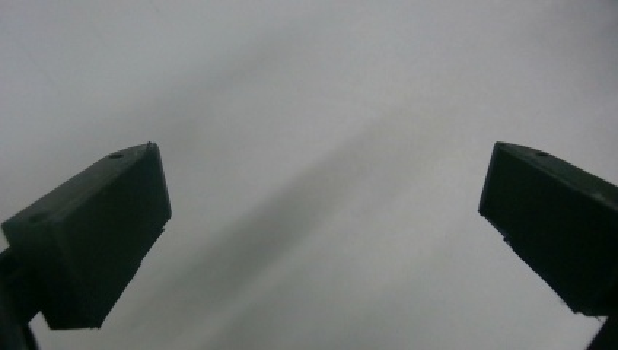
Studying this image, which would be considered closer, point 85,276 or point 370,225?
point 85,276

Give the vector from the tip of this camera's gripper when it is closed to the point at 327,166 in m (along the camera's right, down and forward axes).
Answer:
(0.005, 0.000, 0.056)

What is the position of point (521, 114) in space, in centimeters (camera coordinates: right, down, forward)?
(13.3, -3.8, 19.7)

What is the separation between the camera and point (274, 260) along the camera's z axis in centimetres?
14.9

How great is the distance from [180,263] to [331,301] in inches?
2.83

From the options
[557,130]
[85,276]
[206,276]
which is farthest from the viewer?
[557,130]

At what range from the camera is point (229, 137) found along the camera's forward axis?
0.510ft

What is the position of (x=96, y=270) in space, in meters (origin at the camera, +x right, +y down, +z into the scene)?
(-0.041, 0.018, 0.061)

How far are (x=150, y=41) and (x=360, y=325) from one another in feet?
0.569

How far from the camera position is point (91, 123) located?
0.470 feet

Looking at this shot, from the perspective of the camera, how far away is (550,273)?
2.75 inches

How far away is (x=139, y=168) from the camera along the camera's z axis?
0.076m

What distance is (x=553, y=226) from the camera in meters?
0.069

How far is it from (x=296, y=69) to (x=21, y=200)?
0.453 feet

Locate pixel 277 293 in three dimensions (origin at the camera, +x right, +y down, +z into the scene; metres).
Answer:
(-0.015, 0.055, 0.146)

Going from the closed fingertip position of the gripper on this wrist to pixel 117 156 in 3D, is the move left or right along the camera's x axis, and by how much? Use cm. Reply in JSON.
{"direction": "left", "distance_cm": 5.3}

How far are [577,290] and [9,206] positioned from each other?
0.627ft

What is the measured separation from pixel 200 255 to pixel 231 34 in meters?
0.114

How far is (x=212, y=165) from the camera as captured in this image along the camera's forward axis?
0.151 metres

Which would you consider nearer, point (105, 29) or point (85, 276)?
point (85, 276)

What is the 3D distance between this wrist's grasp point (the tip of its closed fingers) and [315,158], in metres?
0.055

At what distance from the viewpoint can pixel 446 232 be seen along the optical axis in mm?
170

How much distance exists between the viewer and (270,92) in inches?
6.48

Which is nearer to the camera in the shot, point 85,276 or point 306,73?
point 85,276

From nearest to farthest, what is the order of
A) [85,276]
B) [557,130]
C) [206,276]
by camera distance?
[85,276], [206,276], [557,130]

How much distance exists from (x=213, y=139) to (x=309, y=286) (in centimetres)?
8.4

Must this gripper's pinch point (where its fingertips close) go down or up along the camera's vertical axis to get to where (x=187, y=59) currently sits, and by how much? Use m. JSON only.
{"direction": "up", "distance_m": 0.054}
